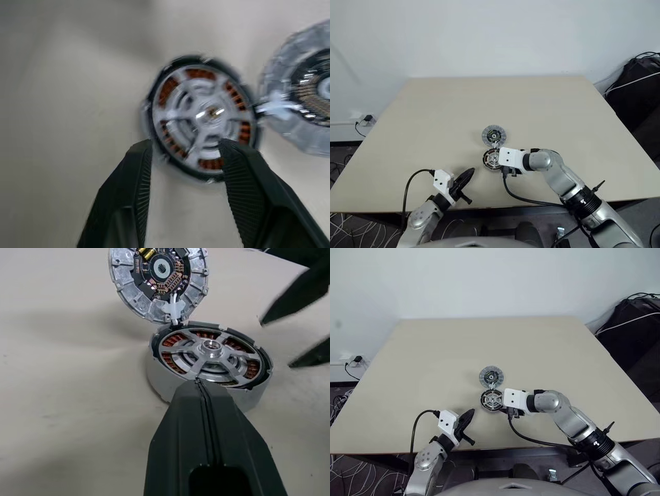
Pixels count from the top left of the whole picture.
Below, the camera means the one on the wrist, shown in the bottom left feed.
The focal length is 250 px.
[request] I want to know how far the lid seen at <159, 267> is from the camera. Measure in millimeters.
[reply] 210 mm
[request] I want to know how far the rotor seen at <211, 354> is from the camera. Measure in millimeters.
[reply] 186 mm
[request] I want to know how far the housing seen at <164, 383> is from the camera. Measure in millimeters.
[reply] 173 mm
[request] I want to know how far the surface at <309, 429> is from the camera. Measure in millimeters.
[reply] 174 mm
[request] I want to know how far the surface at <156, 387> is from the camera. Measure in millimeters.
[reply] 180 mm
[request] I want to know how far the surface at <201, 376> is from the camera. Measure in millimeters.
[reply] 170 mm
